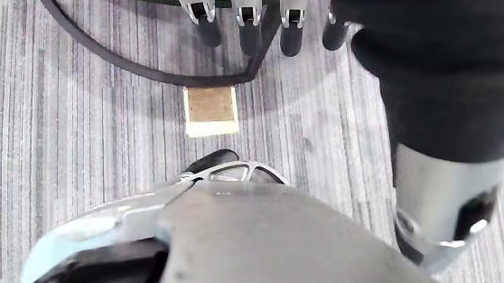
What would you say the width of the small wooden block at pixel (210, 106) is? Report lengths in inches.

Approximately 4.0 in.

